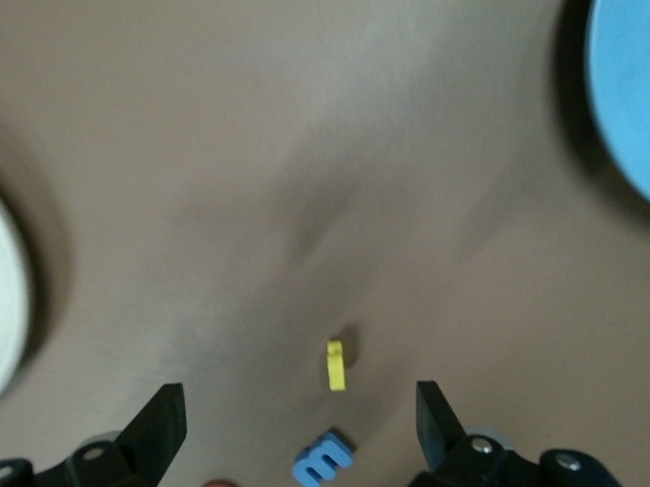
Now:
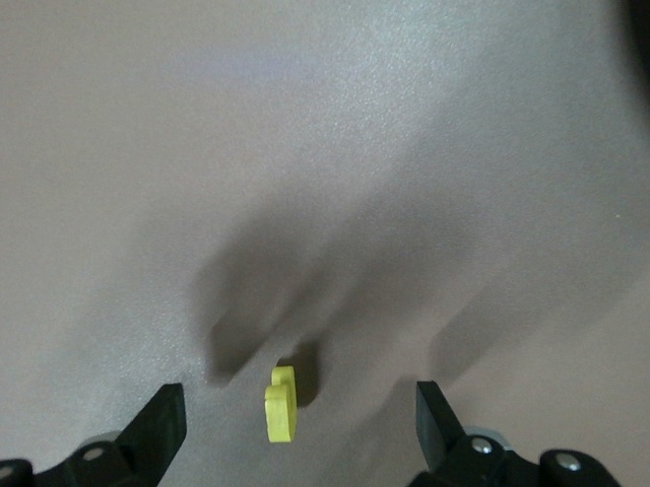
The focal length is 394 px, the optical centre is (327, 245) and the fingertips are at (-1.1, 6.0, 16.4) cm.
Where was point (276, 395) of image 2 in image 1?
[334, 359]
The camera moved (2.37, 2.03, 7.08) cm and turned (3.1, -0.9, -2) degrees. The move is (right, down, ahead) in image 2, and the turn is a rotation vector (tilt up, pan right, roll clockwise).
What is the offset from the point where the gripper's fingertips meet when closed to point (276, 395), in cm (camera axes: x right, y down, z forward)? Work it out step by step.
Same point in image 1: (334, 359)
Lens distortion: small
Without the rotation = (334, 359) rotated by (-3.1, 0.9, 2) degrees = (336, 383)
Parallax in x = 336 - 276 = 60 px
Pixels from centre = 336 - 327 = 9 px
Depth = (focal length * move right - pixels from centre * move ahead) / parallax = (394 * 2.37 - 9 * 7.08) / 60 = (933.78 - 63.72) / 60 = 870.06 / 60 = 14.5 cm
Right of the camera = (x - centre x) * depth / focal length = (276 - 327) * 14.5 / 394 = -1.9 cm
Down from the camera = (y - centre y) * depth / focal length = (395 - 245) * 14.5 / 394 = 5.5 cm
Offset = (right, down, depth) - fingertips = (-1.9, 5.5, 14.5) - (-1.1, 6.0, 16.4) = (-0.8, -0.5, -1.9) cm
Would closing now pinch that exact spot? yes
